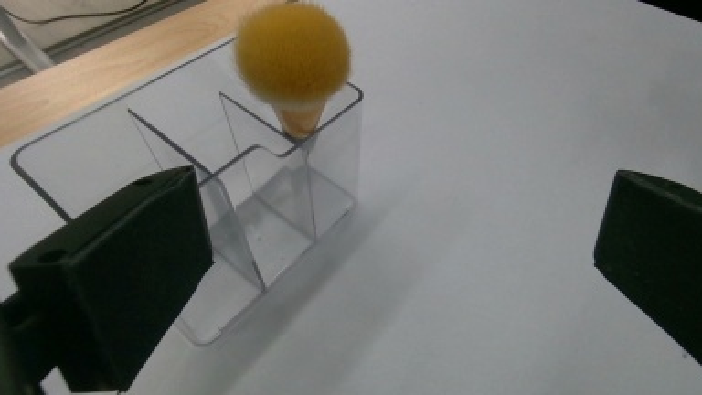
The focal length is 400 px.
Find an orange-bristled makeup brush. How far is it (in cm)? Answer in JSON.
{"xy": [293, 50], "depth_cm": 10.1}
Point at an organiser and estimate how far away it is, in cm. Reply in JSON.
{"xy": [187, 119], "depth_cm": 18.6}
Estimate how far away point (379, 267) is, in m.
0.235
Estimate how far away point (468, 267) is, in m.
0.239
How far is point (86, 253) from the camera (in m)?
0.056
